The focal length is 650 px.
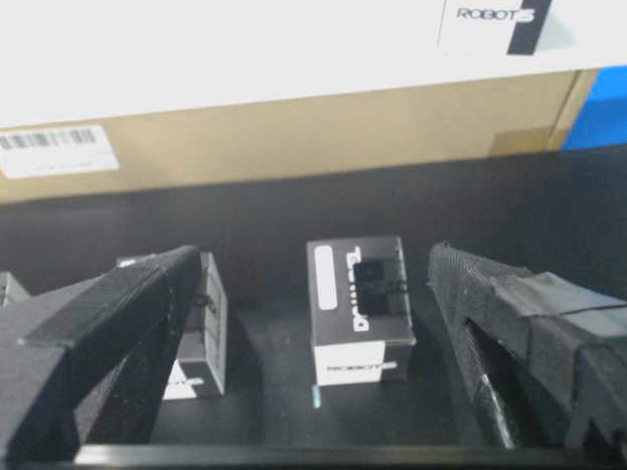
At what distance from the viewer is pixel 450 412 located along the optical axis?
0.335m

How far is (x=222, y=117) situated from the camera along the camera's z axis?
0.369m

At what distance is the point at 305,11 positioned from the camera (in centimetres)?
36.1

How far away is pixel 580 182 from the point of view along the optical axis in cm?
41.0

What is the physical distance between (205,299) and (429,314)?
0.415 ft

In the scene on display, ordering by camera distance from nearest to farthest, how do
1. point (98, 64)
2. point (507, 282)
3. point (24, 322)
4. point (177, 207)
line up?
point (24, 322) < point (507, 282) < point (98, 64) < point (177, 207)

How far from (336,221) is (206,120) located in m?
0.098

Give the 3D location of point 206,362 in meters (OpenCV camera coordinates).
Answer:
(-0.050, 0.060, 0.306)

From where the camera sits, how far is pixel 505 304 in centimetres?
11.3

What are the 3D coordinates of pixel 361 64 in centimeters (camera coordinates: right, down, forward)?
(2.5, -8.7, 33.6)

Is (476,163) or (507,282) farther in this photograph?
(476,163)

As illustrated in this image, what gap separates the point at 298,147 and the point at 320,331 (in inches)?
5.34

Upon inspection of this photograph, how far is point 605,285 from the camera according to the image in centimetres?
37.1

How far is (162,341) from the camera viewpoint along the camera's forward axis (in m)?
0.135

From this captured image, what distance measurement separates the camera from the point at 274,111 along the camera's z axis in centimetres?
36.8

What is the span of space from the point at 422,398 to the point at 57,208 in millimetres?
251

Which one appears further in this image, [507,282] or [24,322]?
[507,282]

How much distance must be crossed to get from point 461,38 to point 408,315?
0.135 meters

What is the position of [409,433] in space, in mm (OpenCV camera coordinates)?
(48, 100, 329)

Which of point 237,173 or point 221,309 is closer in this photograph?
point 221,309

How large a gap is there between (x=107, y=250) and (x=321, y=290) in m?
0.152

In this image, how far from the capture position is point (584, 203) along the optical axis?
0.401 metres

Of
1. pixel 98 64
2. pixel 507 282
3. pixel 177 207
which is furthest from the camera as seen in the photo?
pixel 177 207
